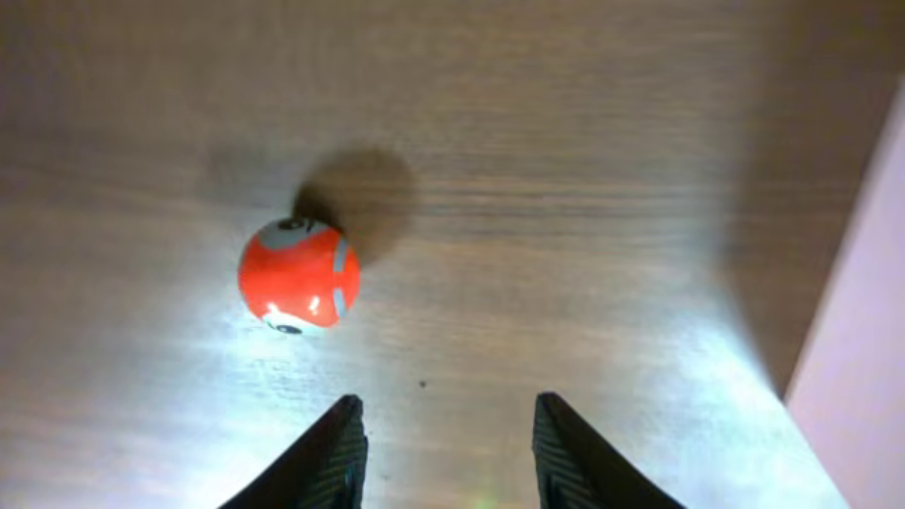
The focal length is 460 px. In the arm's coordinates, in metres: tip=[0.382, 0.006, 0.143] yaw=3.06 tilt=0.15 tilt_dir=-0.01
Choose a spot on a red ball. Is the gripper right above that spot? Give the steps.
Red ball: pixel (300, 269)
Spot straight below the gripper: (500, 184)
Gap right in the image ~ -0.089 m
Gap up in the image ~ -0.030 m
Image right, in the arm's axes = (cos(yaw), sin(yaw)) = (cos(3.06), sin(3.06)) = (-0.997, 0.082)
Image up, in the arm's axes = (-sin(yaw), cos(yaw)) = (-0.082, -0.997)
Move = gap right * image right + gap up * image up = -0.089 * (-0.997, 0.082) + (-0.030) * (-0.082, -0.997) = (0.091, 0.023) m
Goal = tip + move = (0.382, 0.006) + (0.091, 0.023) = (0.473, 0.029) m
Distance to move = sqrt(0.091**2 + 0.023**2) = 0.094 m
Lined up (within 0.02 m)? 0.094 >= 0.02, so no
